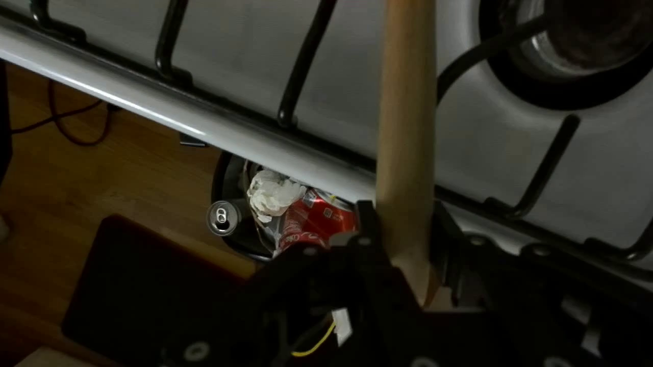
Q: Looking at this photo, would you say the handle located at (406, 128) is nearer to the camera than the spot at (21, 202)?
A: yes
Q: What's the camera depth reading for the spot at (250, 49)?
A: 206 millimeters
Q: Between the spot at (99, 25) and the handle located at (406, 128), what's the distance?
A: 174 millimeters
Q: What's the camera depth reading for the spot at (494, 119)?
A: 208 millimeters
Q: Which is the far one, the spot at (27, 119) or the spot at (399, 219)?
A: the spot at (27, 119)
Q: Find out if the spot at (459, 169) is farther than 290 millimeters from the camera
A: no
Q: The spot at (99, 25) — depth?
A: 201 millimeters
